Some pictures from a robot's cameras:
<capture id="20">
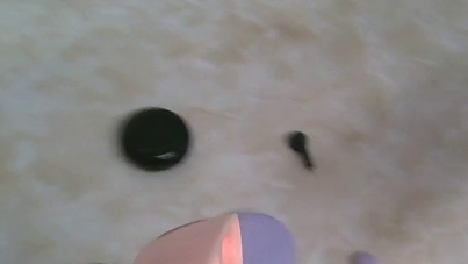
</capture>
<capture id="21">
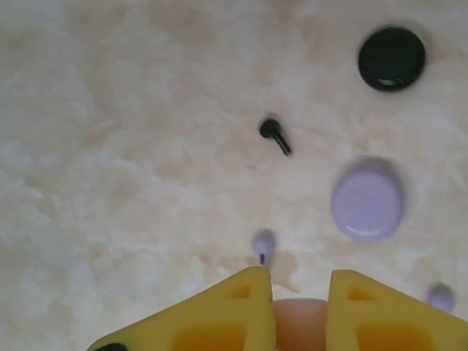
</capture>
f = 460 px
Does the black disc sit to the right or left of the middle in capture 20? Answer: left
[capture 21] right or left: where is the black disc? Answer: right
